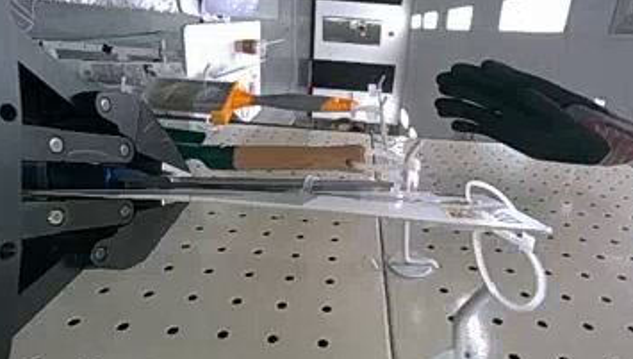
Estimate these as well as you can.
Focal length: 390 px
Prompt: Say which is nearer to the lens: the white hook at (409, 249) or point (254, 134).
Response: white hook at (409, 249)

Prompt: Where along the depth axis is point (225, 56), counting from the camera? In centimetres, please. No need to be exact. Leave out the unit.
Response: 186

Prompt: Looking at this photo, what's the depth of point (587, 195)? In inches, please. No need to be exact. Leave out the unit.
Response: 17

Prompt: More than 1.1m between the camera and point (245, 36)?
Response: yes

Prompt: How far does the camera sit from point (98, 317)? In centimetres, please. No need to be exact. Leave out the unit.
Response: 24

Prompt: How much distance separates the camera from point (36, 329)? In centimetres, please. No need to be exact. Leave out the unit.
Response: 23

